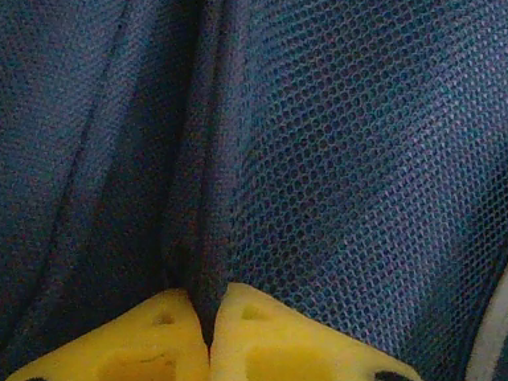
Decreasing the gripper's distance from the large dark navy fabric backpack located at (105,58) requires a lateral move to the left.
best vertical move in the frame to get closer to the large dark navy fabric backpack located at (105,58): up
